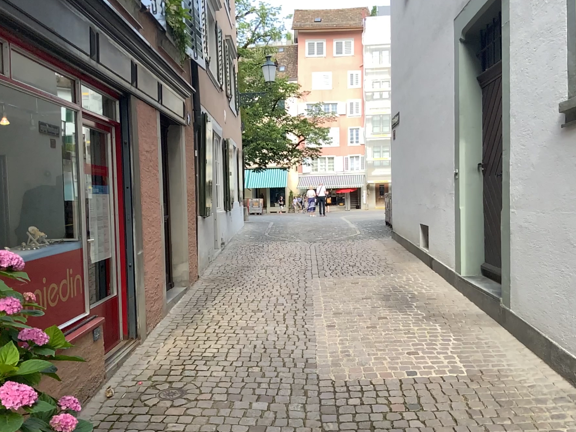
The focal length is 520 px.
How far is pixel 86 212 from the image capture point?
366 cm

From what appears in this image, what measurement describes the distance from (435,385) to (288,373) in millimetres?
1025

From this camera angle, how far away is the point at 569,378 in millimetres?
3416

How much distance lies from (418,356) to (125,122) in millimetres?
3059

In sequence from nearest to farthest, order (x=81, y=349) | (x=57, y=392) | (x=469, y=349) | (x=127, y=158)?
(x=57, y=392) → (x=81, y=349) → (x=469, y=349) → (x=127, y=158)

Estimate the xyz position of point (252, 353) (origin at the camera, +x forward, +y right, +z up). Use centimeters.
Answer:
(419, -29, -112)

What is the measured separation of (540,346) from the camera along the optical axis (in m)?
3.88

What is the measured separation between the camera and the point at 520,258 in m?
4.28

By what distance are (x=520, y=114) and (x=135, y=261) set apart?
136 inches

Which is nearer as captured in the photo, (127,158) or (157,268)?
(127,158)

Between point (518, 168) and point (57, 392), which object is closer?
point (57, 392)

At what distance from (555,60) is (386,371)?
8.16 feet

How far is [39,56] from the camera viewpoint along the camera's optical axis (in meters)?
2.99

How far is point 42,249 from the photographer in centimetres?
330

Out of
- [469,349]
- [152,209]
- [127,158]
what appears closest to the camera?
[469,349]

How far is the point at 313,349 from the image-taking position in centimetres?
429

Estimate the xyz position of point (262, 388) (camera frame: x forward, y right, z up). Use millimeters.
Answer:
(3521, -177, -1170)

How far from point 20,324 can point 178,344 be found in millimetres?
2841

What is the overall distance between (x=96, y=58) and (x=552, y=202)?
11.0 feet

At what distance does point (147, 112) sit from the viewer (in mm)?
4888

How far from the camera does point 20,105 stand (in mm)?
4336

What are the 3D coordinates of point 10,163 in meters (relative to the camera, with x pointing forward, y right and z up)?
(4.35, -2.33, 0.44)
